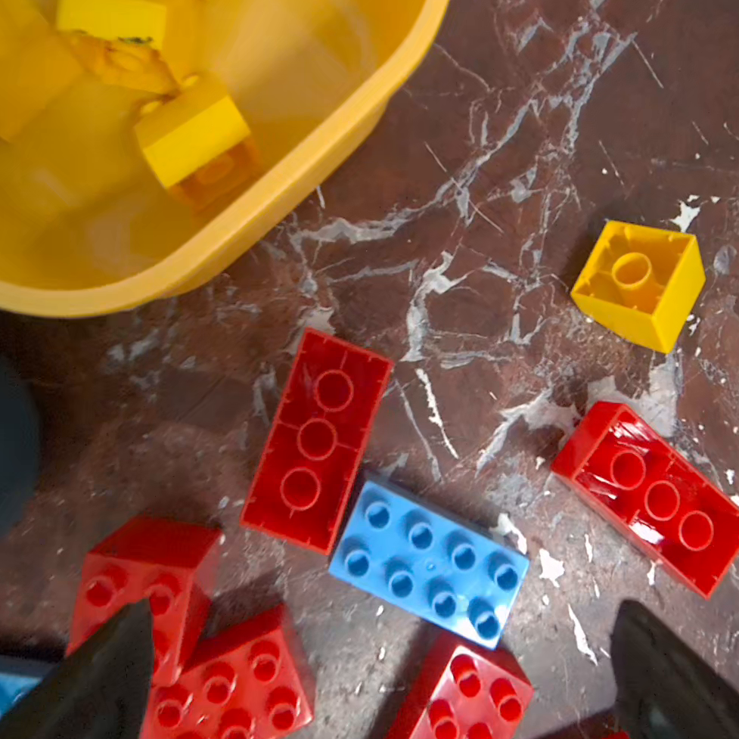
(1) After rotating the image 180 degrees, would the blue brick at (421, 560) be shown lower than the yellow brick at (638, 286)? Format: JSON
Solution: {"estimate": "no"}
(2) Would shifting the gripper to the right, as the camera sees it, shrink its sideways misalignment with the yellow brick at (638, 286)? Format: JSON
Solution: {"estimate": "yes"}
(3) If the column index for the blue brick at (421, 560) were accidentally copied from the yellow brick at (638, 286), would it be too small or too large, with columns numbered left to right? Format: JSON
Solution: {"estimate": "too large"}
